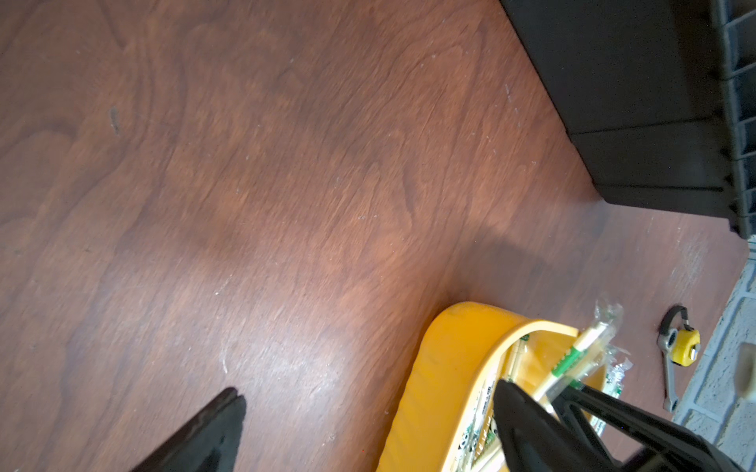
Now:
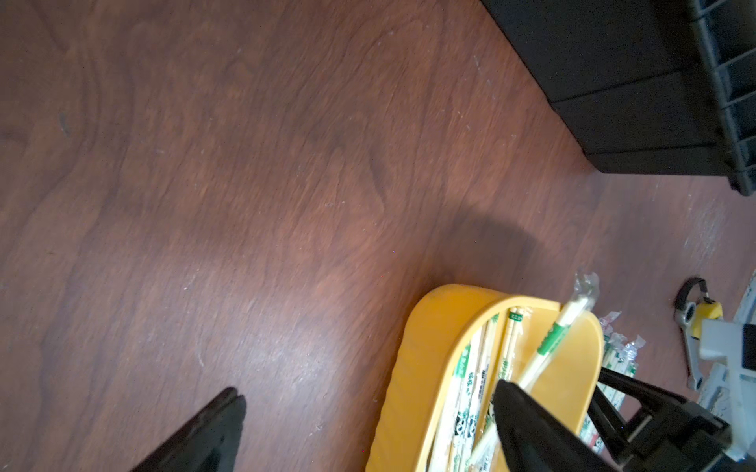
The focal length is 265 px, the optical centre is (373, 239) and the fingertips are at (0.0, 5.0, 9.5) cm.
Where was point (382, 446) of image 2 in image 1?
[393, 458]
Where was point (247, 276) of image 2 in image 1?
[278, 284]
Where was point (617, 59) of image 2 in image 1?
[640, 102]
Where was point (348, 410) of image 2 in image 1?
[360, 422]
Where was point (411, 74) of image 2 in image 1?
[448, 97]
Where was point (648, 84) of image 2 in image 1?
[666, 129]
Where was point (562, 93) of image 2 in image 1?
[581, 127]
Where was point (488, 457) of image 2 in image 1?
[486, 471]
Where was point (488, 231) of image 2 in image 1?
[504, 251]
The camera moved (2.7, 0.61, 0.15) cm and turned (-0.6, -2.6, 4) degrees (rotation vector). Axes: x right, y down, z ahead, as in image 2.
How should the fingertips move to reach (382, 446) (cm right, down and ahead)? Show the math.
Same point in image 1: (393, 458)
Lens distortion: small
Corrected for the turn = (393, 458) rotated by (0.6, 2.6, -4) degrees = (420, 452)
Disparity in x = 420 - 382 = 38 px
Pixels from centre = 420 - 373 = 47 px
Depth = (focal length · move right - pixels from centre · move ahead) / disparity = (265 · 2.7 - 47 · 0.15) / 38 = (715.5 - 7.05) / 38 = 708.45 / 38 = 18.6 cm
Right of the camera ≈ 0.7 cm
Down from the camera ≈ 13.6 cm
Offset = (right, down, depth) - fingertips = (0.7, 13.6, 18.6) - (0.0, 5.0, 9.5) = (0.7, 8.6, 9.1) cm
Would the fingertips close on that exact spot? no
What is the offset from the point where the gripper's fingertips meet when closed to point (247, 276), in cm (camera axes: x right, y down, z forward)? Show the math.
Same point in image 1: (278, 284)
Lens distortion: small
Corrected for the turn = (278, 284) rotated by (0.6, 2.6, -4) degrees = (295, 287)
Disparity in x = 295 - 247 = 48 px
Pixels from centre = 295 - 373 = -78 px
Depth = (focal length · move right - pixels from centre · move ahead) / disparity = (265 · 2.7 - (-78) · 0.15) / 48 = (715.5 - (-11.7)) / 48 = 727.2 / 48 = 15.2 cm
Right of the camera = (x - centre x) · depth / focal length = (247 - 373) · 15.2 / 265 = -7.2 cm
Down from the camera = (y - centre y) · depth / focal length = (276 - 239) · 15.2 / 265 = 2.1 cm
Offset = (right, down, depth) - fingertips = (-7.2, 2.1, 15.2) - (0.0, 5.0, 9.5) = (-7.2, -2.9, 5.7) cm
Would the fingertips close on that exact spot? no
